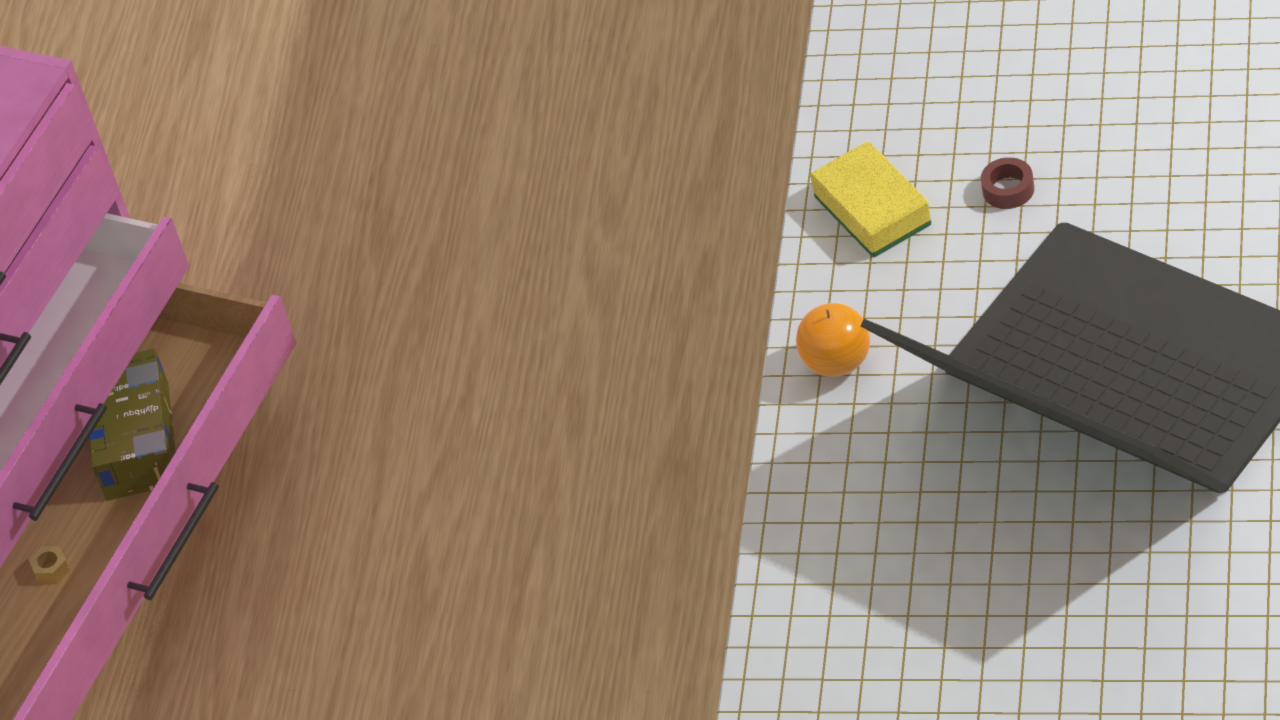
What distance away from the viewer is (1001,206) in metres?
3.91

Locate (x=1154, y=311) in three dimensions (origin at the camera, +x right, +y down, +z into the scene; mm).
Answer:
(474, -45, 3783)

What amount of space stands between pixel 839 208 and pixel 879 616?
18.56 inches

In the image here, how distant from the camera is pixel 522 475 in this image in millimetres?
4878

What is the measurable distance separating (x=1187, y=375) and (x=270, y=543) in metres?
1.49

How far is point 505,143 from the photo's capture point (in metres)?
5.25

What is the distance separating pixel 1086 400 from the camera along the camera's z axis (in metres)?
3.73

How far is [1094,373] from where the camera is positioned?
3.75 metres

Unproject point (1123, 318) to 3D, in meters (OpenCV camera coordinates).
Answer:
(0.445, -0.038, 3.784)

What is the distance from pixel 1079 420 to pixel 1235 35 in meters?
0.66

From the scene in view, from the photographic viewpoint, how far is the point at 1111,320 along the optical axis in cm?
378.3

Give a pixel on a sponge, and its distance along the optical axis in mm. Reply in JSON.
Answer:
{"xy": [871, 199], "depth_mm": 3903}

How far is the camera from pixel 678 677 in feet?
15.24

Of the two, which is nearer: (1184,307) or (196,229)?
(1184,307)

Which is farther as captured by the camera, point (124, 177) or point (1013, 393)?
point (124, 177)

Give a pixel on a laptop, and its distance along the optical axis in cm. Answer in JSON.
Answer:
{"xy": [1127, 355], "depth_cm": 375.3}

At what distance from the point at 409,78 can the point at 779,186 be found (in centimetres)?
54.9

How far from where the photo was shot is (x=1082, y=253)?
384.4cm
